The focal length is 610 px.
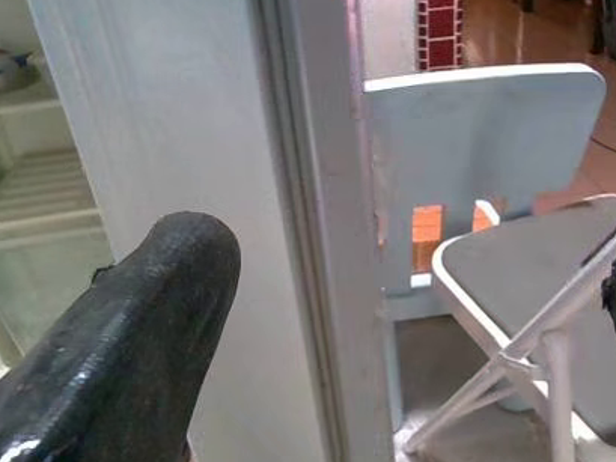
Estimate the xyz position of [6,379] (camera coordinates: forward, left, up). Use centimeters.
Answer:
(6.5, 3.1, -1.5)

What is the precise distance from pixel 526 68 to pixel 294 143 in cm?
63.4

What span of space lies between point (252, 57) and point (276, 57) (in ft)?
0.04

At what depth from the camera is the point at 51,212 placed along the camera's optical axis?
895 millimetres

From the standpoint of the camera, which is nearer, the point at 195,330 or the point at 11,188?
the point at 195,330

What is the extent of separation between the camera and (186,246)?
0.09m

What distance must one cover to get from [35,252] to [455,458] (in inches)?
29.00

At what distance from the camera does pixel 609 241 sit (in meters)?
0.41

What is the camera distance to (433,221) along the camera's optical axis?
921 mm

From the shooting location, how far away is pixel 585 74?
2.509 ft

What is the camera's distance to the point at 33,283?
0.93m

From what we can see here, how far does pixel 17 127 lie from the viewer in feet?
3.51

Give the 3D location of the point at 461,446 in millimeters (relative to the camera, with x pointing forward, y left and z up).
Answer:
(1018, -266, -373)

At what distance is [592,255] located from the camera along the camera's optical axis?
0.45 m

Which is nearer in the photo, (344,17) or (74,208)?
(344,17)

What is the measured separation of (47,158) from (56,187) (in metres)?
0.13

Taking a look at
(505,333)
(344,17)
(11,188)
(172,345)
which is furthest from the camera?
(11,188)

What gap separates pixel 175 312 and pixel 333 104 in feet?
0.59

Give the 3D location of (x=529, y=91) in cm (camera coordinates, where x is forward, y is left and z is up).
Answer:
(78.1, -29.7, 18.9)

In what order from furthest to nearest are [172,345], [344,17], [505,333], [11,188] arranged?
[11,188] → [505,333] → [344,17] → [172,345]

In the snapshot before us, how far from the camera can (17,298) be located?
941 millimetres

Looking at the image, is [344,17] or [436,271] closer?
[344,17]

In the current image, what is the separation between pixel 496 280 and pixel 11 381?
765mm
